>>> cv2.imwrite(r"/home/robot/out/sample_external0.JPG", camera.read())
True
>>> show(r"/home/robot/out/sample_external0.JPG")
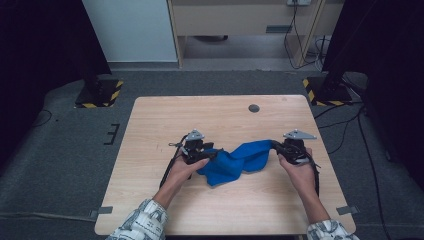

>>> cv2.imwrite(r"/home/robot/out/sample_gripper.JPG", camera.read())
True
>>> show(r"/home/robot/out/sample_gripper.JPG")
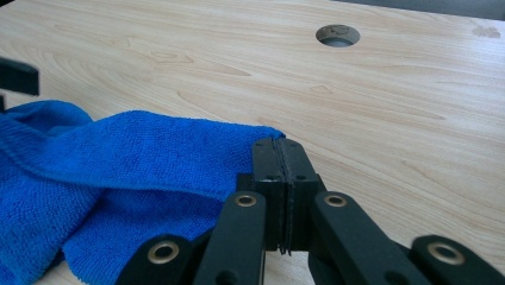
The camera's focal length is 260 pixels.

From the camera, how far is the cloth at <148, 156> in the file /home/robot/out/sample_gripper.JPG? ~133 millimetres
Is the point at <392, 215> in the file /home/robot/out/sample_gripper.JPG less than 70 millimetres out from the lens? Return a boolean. false
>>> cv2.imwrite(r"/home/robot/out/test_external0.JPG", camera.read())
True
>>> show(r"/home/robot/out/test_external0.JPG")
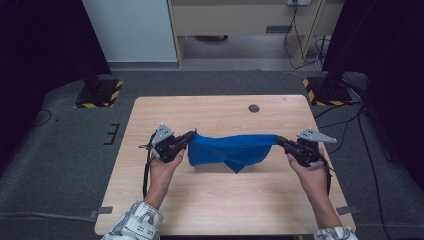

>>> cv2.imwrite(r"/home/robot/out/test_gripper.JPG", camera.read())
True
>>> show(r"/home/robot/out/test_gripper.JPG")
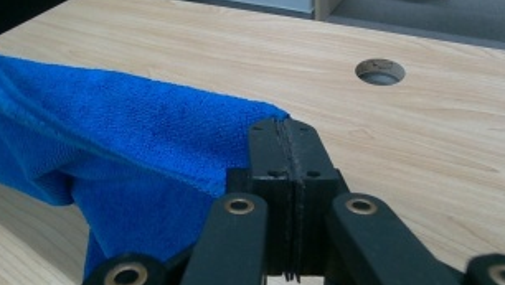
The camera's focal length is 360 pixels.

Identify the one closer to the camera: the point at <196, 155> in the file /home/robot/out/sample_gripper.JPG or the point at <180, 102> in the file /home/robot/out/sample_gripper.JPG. the point at <196, 155> in the file /home/robot/out/sample_gripper.JPG
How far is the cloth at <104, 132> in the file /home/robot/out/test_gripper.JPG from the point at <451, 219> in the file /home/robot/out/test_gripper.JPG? ~228 millimetres
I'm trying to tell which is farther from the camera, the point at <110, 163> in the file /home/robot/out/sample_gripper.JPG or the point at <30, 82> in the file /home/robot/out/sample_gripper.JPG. the point at <30, 82> in the file /home/robot/out/sample_gripper.JPG
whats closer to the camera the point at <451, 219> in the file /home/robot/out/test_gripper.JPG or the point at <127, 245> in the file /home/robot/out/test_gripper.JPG the point at <127, 245> in the file /home/robot/out/test_gripper.JPG
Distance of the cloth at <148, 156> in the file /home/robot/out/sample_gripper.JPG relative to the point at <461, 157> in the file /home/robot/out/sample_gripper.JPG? ~214 millimetres
